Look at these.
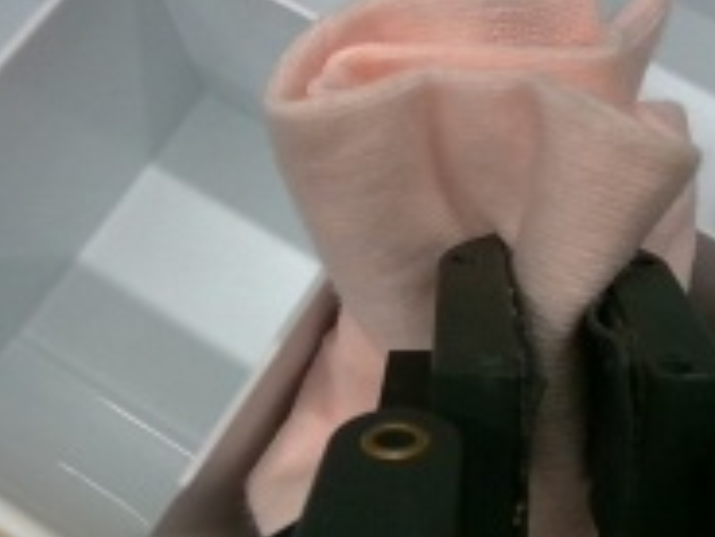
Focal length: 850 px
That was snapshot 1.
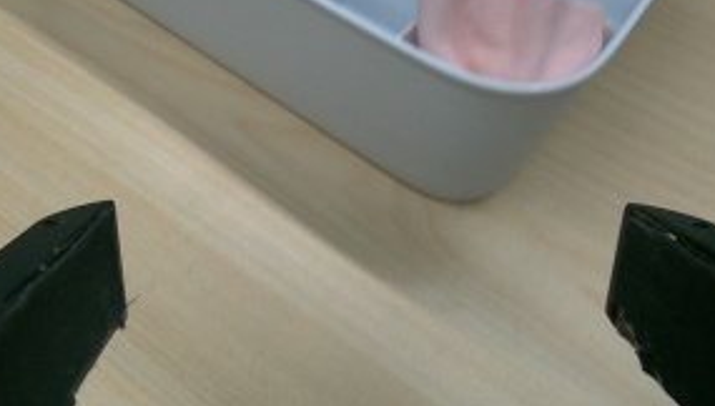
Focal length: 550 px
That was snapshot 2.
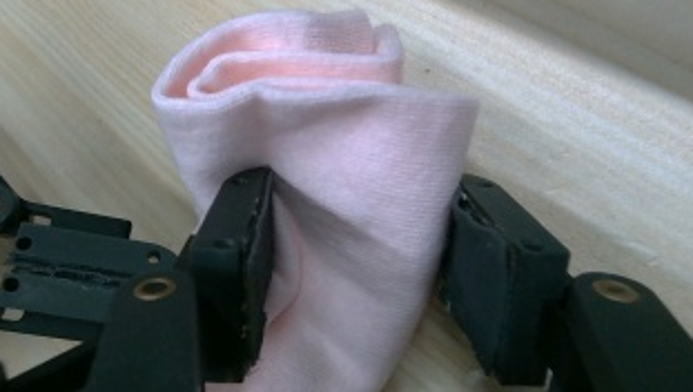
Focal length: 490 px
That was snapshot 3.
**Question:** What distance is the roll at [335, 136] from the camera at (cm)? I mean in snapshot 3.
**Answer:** 7.8

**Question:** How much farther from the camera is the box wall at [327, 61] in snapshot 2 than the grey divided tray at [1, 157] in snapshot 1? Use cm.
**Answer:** 4.0

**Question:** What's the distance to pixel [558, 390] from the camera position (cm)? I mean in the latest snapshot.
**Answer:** 6.8

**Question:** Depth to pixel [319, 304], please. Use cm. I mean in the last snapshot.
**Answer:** 9.1

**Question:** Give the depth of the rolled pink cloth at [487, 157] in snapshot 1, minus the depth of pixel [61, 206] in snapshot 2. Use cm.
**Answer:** -12.0

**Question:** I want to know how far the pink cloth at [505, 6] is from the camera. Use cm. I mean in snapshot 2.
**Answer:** 20.8

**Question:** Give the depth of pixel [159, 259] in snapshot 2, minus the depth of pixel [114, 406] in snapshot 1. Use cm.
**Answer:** 2.7

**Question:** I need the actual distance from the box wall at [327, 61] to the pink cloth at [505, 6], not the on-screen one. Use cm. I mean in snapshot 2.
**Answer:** 7.2

